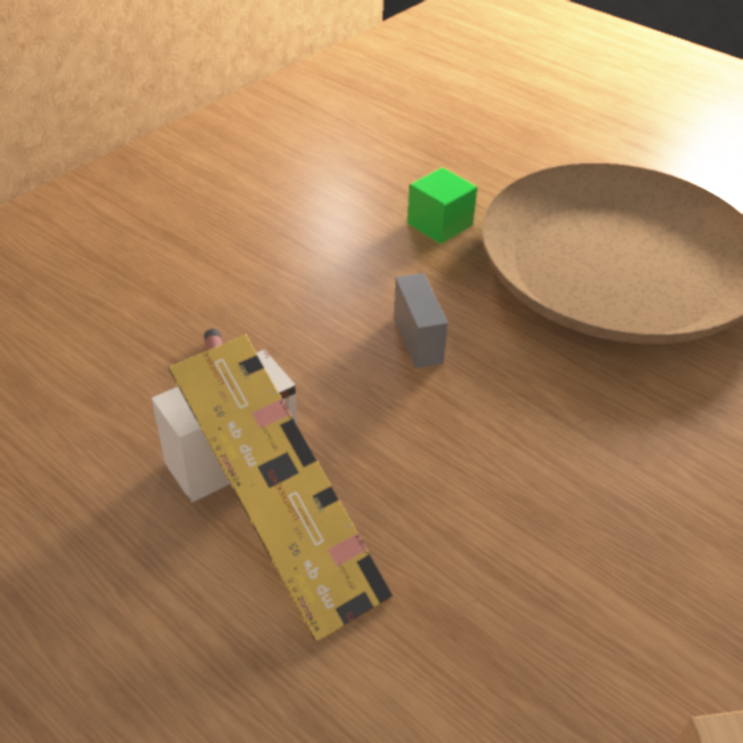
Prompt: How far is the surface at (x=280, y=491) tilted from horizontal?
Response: 26°.

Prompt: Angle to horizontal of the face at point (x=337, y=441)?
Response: 0°.

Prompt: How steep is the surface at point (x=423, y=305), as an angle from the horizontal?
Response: 0°.

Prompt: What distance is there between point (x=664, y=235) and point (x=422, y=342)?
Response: 28.5 cm.

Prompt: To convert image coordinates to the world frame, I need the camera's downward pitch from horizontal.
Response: 45°.

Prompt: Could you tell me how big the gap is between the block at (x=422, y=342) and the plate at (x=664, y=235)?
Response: 6.3 cm.

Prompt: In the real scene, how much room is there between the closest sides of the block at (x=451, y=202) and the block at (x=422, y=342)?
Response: 9.6 cm.

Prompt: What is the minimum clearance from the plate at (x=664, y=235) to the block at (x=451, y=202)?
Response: 1.5 cm.

